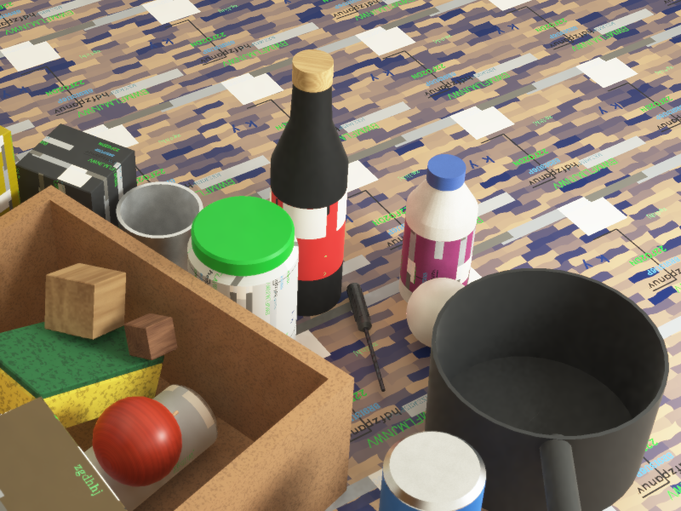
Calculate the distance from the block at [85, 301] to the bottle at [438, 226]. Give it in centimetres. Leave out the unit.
28.7
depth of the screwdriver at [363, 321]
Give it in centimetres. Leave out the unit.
120.4
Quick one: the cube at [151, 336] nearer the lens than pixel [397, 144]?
Yep
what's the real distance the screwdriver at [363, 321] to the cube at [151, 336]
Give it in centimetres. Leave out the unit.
21.5
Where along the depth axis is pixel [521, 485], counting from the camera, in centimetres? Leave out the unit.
105.1
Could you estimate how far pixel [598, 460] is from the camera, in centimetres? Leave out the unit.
103.5
